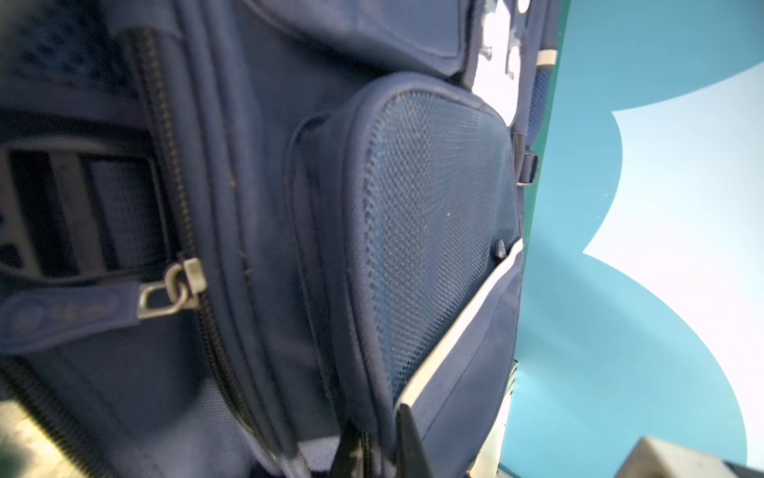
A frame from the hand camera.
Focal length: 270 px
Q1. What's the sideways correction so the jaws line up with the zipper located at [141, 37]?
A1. left: 4.6 centimeters

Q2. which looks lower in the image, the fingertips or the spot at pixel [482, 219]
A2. the fingertips

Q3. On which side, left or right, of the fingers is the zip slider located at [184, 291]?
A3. left

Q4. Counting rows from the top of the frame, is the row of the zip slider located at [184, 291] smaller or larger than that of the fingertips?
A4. smaller

